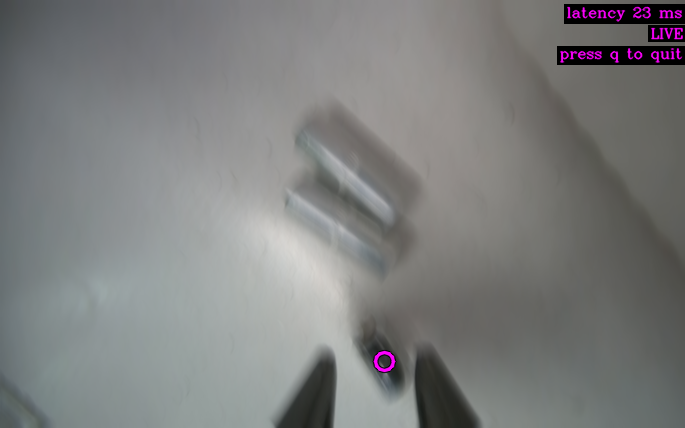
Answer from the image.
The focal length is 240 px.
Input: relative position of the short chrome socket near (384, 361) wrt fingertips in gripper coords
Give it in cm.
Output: About 0.9 cm right, 1.0 cm down and 0.6 cm forward.
